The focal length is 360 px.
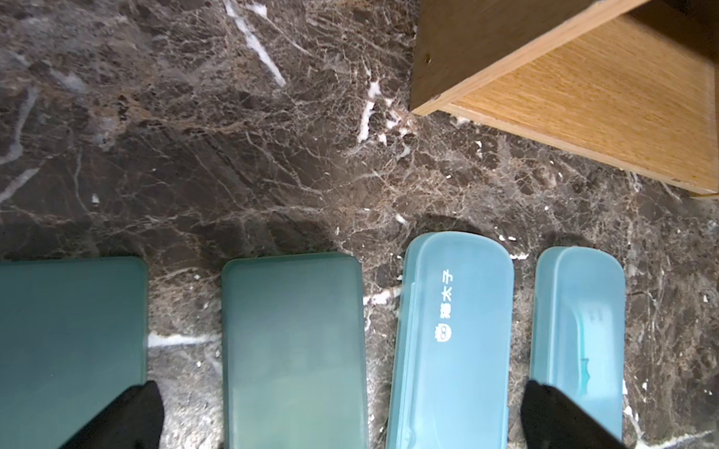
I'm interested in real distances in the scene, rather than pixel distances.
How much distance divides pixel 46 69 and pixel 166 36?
54mm

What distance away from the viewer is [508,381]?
233 millimetres

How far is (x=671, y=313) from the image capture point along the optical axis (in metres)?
0.329

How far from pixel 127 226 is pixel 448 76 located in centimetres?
17.9

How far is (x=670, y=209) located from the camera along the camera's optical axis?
33.8 centimetres

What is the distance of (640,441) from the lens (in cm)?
30.4

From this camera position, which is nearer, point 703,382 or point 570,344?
point 570,344

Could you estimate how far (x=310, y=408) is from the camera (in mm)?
174

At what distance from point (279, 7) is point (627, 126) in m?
0.275

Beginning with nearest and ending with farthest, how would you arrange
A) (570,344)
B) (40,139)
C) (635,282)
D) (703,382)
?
(40,139) → (570,344) → (635,282) → (703,382)

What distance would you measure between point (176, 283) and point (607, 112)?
12.44 inches

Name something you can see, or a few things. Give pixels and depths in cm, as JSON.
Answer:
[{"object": "green case", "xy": [294, 358], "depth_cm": 17.2}, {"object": "blue case", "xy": [449, 386], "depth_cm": 21.3}]

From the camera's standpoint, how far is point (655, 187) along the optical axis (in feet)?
1.086

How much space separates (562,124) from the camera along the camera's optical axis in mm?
257

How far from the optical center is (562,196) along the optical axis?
28.4cm

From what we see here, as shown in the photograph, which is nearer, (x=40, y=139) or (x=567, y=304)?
(x=40, y=139)

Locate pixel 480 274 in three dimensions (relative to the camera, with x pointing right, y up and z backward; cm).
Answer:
(7.4, -2.8, -22.5)

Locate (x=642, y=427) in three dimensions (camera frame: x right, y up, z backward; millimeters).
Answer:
(226, -151, -306)
